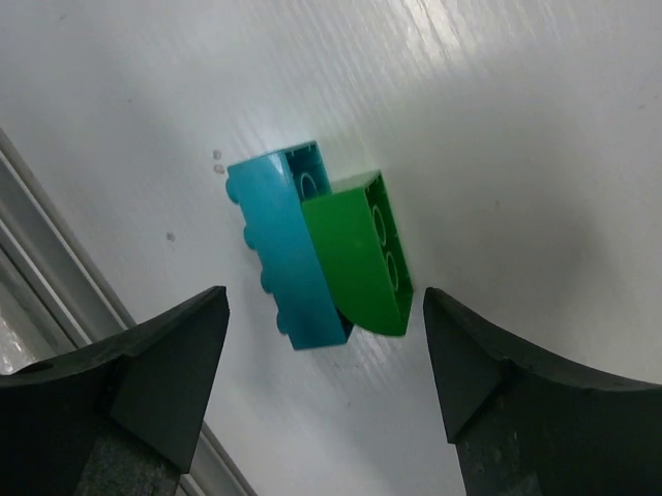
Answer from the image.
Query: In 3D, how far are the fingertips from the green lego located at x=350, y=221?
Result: approximately 1.7 inches
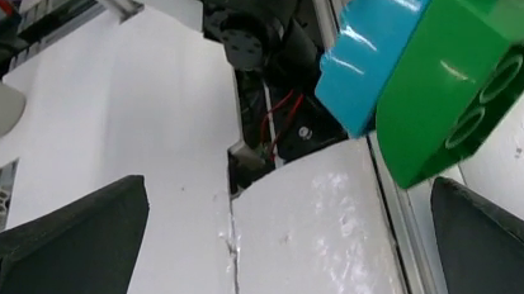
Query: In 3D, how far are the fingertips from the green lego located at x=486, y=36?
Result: approximately 3.0 inches
